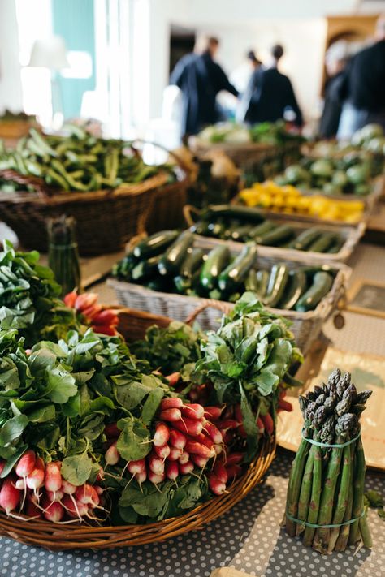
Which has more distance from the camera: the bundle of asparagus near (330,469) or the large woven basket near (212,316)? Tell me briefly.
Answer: The large woven basket is the farther one.
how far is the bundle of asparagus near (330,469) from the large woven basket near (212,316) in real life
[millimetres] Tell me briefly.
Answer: About 491 mm, straight-line.
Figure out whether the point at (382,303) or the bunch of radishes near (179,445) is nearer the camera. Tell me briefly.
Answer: It's the bunch of radishes near (179,445).
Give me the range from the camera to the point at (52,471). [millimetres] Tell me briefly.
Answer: I'd estimate 986 mm.
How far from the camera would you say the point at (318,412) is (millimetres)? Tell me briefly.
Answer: About 994 mm.
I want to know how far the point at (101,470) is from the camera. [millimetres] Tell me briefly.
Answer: The depth is 1020 mm.
